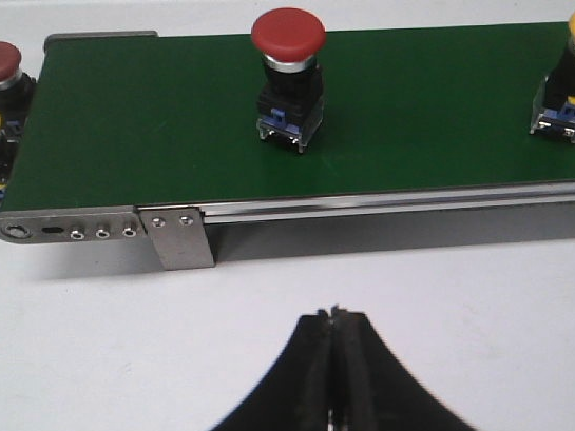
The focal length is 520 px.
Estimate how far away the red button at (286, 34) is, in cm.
27.1
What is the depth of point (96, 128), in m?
0.325
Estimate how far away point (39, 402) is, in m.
0.300
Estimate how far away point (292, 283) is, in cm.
34.9
